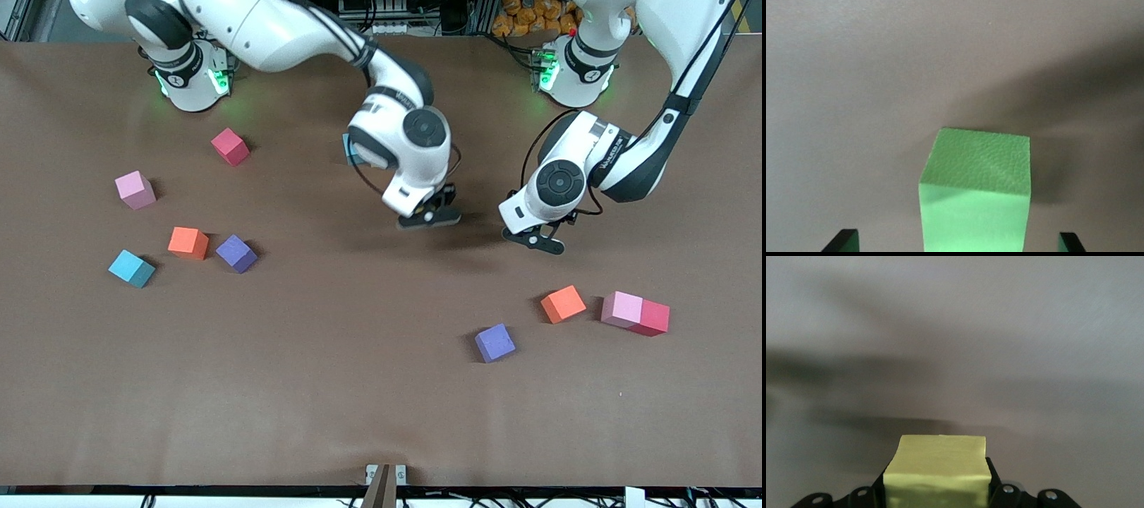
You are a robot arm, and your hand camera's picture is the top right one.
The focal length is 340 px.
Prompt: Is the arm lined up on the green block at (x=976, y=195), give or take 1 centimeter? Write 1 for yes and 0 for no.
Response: 0

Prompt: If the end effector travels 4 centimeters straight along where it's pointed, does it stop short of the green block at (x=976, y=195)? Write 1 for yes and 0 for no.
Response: 0

